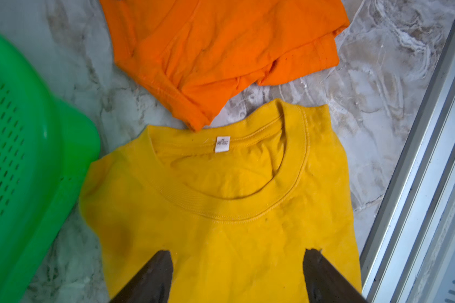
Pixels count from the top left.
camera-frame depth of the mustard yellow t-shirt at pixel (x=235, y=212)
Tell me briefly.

Close to 7 inches.

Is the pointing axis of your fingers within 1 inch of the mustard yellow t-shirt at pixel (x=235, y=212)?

No

